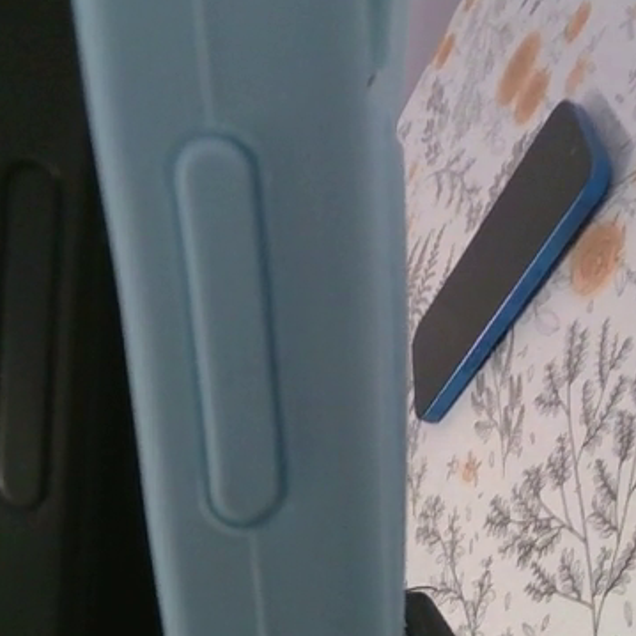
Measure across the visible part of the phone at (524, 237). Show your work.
Real span ~ 14.8 cm
Opposite edges: (414, 408), (593, 131)
Apparent span = sqrt((593 - 414)**2 + (408 - 131)**2) = 330 px
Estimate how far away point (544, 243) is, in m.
0.29
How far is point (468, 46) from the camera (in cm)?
52.2
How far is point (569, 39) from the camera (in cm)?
36.2
